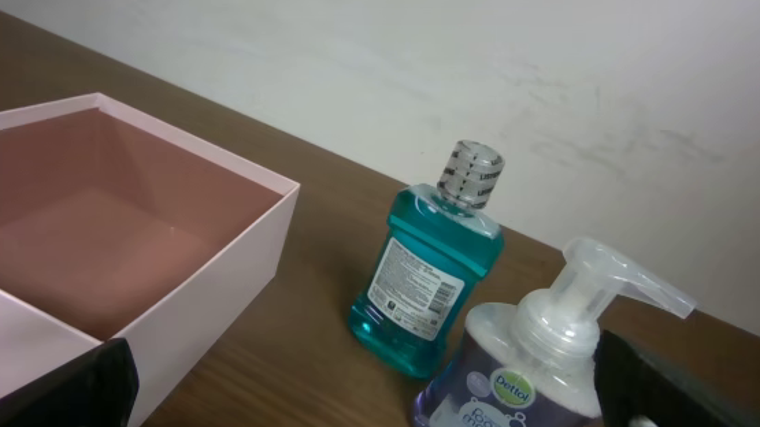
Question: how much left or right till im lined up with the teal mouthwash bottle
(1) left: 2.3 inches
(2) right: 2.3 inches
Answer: 2

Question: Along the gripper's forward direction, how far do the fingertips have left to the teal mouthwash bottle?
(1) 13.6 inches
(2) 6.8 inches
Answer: 2

